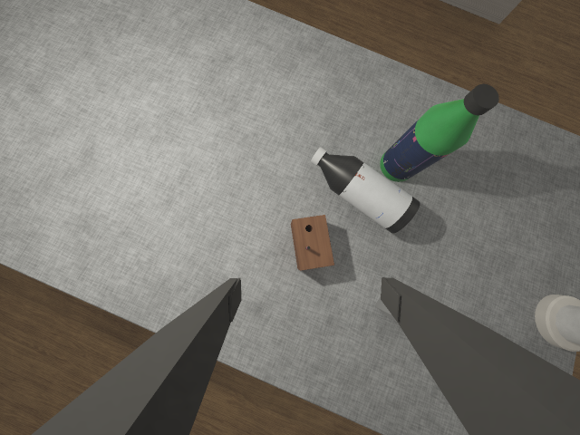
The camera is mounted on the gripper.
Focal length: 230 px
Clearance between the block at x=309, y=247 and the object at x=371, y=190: 4.8 cm
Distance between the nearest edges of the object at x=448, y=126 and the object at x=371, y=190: 2.7 cm
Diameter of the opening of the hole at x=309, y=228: 1.1 cm
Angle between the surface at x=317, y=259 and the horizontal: 0 deg
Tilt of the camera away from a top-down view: 10 deg
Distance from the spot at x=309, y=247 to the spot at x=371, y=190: 13.4 cm
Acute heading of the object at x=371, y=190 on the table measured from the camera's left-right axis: 36 deg
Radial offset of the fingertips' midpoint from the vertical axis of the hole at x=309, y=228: 6.9 cm
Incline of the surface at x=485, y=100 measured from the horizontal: 0 deg
